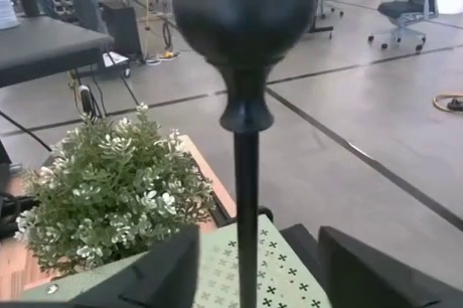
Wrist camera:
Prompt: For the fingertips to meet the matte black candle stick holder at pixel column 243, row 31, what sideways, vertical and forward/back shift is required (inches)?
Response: That's 0.3 in left, 2.4 in up and 1.0 in back.

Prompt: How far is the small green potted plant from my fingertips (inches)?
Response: Close to 8.1 in.

